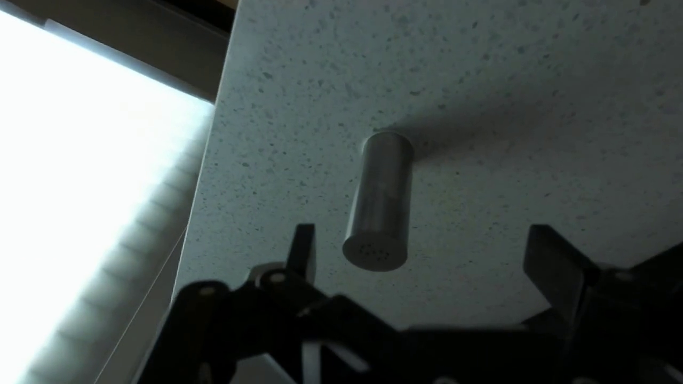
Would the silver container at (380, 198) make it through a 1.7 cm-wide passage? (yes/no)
No

